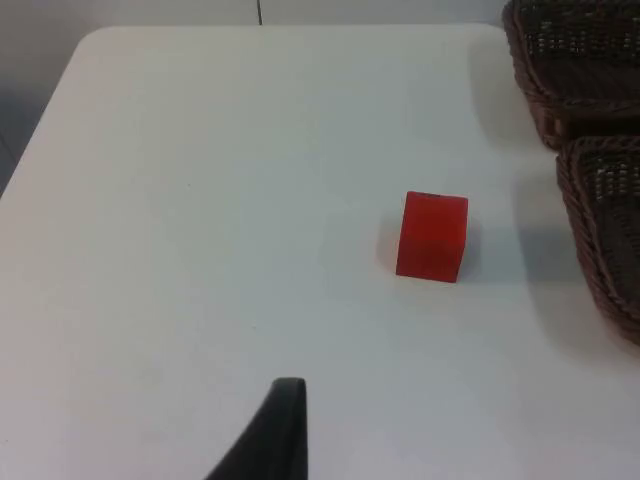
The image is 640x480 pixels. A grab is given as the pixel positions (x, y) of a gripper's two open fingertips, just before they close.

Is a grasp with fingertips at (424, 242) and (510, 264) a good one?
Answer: No

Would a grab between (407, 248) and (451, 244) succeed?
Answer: No

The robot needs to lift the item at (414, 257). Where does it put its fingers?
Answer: [[387, 236], [475, 248]]

